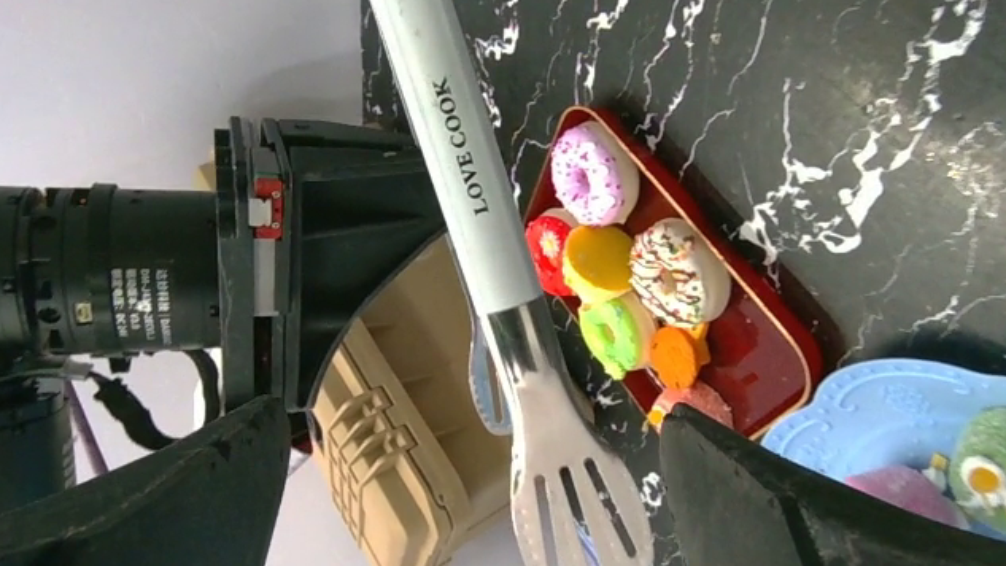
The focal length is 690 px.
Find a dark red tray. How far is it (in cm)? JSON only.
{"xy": [765, 369], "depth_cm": 42.4}
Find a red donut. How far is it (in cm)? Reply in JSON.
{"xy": [549, 226], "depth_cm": 51.3}
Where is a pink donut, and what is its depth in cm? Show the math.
Position in the image: (596, 177)
Edge pixels: (562, 135), (626, 220)
Size in the image = √((626 - 562)² + (220 - 135)²) = 106 px
Real size ≈ 7.0 cm
Depth = focal length × real size / size in the image = 690 × 7.0 / 106 = 45.6 cm
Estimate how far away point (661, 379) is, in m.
0.47
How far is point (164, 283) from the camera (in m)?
0.22
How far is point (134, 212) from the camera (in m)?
0.22
